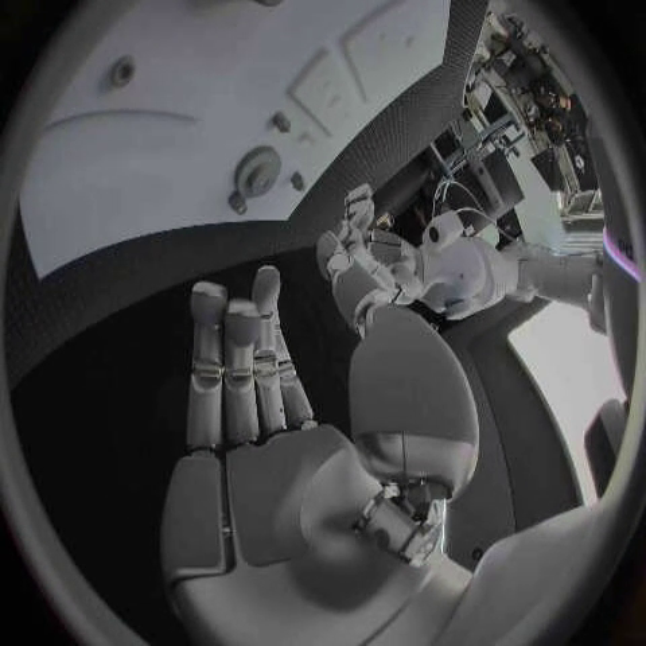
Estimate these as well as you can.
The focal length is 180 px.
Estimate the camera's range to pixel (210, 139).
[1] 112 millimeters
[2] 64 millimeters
1
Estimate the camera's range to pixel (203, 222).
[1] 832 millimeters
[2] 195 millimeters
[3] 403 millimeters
2
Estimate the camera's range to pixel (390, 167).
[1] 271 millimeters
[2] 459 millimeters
2
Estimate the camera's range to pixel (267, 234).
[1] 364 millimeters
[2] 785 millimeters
1
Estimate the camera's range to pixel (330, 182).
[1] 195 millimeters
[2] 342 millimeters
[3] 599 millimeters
2
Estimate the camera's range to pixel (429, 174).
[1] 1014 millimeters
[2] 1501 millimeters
1
